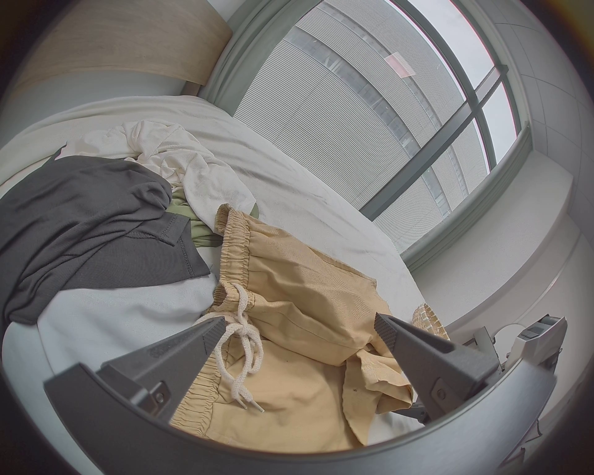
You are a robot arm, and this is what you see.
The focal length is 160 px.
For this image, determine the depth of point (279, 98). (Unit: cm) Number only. 84.9
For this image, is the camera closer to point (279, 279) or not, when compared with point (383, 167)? Yep.
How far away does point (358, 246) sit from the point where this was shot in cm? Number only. 59.3
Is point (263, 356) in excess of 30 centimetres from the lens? Nope.
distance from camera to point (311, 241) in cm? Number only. 39.0
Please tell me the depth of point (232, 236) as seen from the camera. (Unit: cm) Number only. 17.1
